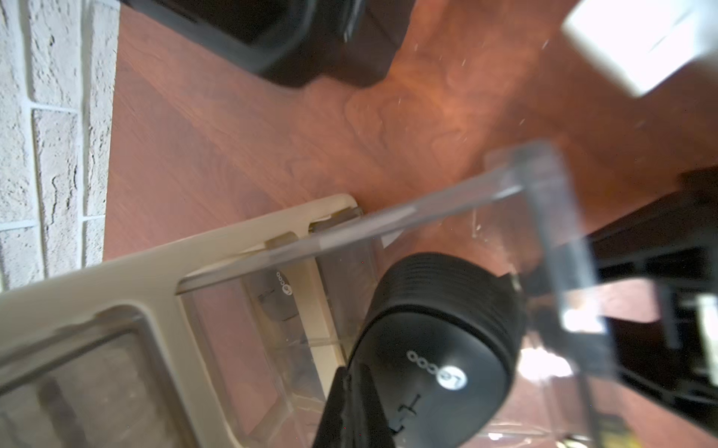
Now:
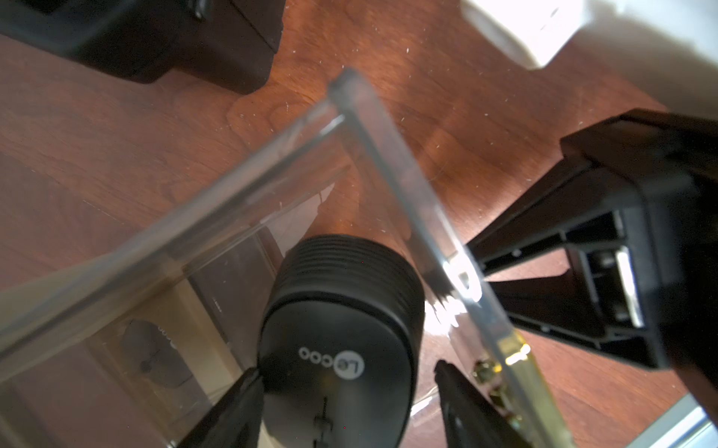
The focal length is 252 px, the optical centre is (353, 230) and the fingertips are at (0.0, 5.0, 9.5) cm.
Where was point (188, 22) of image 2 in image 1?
[337, 46]
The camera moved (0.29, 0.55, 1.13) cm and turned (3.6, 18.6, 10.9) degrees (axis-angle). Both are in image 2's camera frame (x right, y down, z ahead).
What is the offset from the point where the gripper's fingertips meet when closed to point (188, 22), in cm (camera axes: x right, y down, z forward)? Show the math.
Same point in image 1: (337, 46)
Lens distortion: small
Without the rotation = (337, 46) rotated by (-3.6, -18.6, -10.9) degrees = (217, 67)
Shift in y = 67 - 22 = 45 px
Pixels from centre = 67 - 230 = -163 px
Depth = (focal length * move down - pixels from centre * move ahead) / shift = (252 * 0.55 - (-163) * 1.13) / 45 = (138.6 - (-184.19)) / 45 = 322.79 / 45 = 7.2 cm
Right of the camera ~ -4.7 cm
Down from the camera ~ -5.6 cm
Offset = (right, down, depth) - fingertips = (-4.7, -5.6, 7.2) - (0.0, 5.0, 9.5) = (-4.7, -10.6, -2.3) cm
Between the fingers? no
